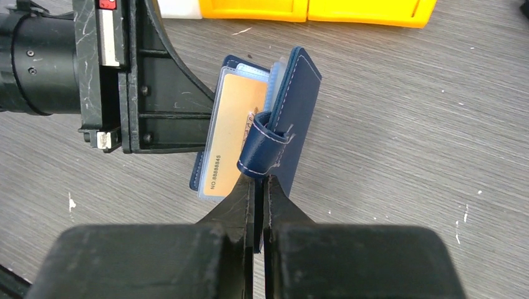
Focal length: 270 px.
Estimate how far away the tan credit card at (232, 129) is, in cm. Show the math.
Real size ≈ 8.2 cm
Edges: (217, 196), (245, 78)
Apparent size = √((245 − 217)² + (196 − 78)²) = 121 px
Distance = focal length × real size ÷ apparent size = 270 × 8.2 ÷ 121 = 18.3 cm
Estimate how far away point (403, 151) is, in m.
0.277
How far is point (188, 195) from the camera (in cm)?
30.2
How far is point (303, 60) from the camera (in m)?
0.130
